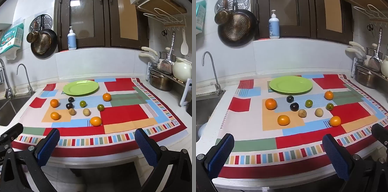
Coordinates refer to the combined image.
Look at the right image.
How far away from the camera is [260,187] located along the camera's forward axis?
148 mm

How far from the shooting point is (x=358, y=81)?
2.266 feet

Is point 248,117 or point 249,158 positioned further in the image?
point 248,117

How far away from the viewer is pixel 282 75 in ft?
2.108

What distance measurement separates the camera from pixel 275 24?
1.654ft

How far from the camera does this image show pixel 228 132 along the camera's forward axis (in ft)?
0.867

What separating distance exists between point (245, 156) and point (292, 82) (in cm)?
45.8

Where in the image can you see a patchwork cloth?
(297, 142)

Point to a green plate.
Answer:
[291,84]

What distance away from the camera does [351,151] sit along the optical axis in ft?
0.733

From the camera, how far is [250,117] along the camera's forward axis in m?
0.334

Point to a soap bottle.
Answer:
(273, 27)

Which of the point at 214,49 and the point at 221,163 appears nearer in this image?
the point at 221,163

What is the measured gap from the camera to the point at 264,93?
19.18 inches

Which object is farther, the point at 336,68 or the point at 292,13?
the point at 336,68

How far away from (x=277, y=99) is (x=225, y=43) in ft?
1.437

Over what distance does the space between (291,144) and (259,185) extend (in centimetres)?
13.0

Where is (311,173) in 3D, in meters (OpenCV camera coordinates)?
(0.047, 0.162, 0.180)

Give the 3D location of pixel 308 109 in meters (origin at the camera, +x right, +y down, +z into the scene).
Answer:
(0.060, 0.049, 0.383)

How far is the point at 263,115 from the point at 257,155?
0.152 meters
